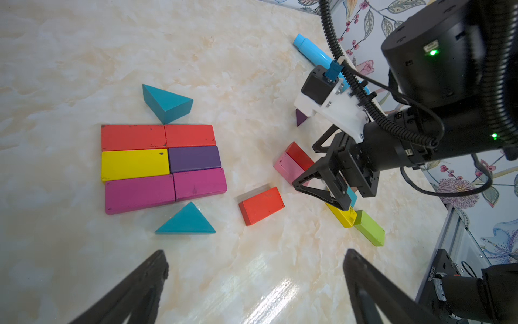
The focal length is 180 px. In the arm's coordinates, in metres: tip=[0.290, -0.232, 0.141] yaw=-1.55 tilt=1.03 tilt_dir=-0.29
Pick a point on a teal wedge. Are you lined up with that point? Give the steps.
Teal wedge: pixel (167, 103)
Spot straight below the gripper: (202, 260)
Gap right in the picture ≈ -0.069 m
Gap up in the picture ≈ 0.156 m
Picture right, in the arm's axes = (cos(yaw), sin(yaw)) = (cos(-1.55), sin(-1.55)) = (0.021, -1.000)
Picture up, in the arm's axes = (-sin(yaw), cos(yaw)) = (1.000, 0.021)
Move = gap right × picture right + gap up × picture up = -0.069 × (0.021, -1.000) + 0.156 × (1.000, 0.021) = (0.155, 0.072) m
Target = tip + move = (0.290, -0.232) + (0.155, 0.072) = (0.445, -0.160) m
Length of the move = √(0.155² + 0.072²) = 0.171 m
Lined up (within 0.02 m)? 0.171 ≥ 0.02, so no
